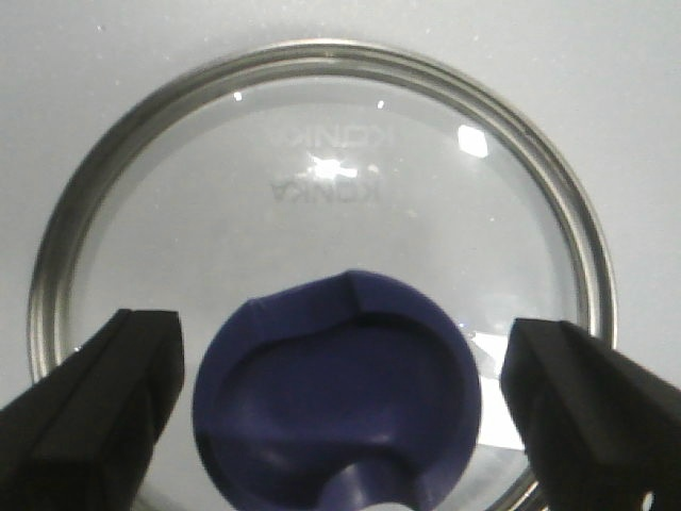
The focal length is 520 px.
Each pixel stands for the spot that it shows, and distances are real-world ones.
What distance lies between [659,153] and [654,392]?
4.65 inches

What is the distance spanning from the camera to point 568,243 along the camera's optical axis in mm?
166

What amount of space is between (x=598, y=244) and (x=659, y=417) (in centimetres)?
10.1

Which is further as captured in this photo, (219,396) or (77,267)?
(77,267)

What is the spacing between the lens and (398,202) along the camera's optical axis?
0.541ft

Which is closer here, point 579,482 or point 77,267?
point 579,482

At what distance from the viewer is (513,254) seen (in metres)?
0.168

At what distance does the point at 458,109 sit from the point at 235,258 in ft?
0.274

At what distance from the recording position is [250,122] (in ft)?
0.528

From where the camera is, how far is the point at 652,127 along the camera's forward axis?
0.166 m

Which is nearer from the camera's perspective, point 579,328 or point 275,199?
point 579,328

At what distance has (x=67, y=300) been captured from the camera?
163 millimetres

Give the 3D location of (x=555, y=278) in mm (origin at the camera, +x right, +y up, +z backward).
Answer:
(69, -15, -169)

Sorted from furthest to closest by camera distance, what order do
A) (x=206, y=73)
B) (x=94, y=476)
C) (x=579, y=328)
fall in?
(x=206, y=73)
(x=579, y=328)
(x=94, y=476)

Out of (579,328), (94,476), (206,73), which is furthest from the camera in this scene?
(206,73)

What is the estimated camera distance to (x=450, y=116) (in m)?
0.163

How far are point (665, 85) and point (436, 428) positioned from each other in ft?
0.428

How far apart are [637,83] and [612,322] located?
0.247 feet

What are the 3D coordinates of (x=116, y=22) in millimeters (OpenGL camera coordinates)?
(-67, 62, -157)

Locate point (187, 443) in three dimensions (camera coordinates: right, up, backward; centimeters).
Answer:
(-4.9, -6.8, -16.8)

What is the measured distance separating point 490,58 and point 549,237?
0.060m

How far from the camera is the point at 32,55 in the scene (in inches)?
6.17

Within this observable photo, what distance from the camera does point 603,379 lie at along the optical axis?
8.3cm
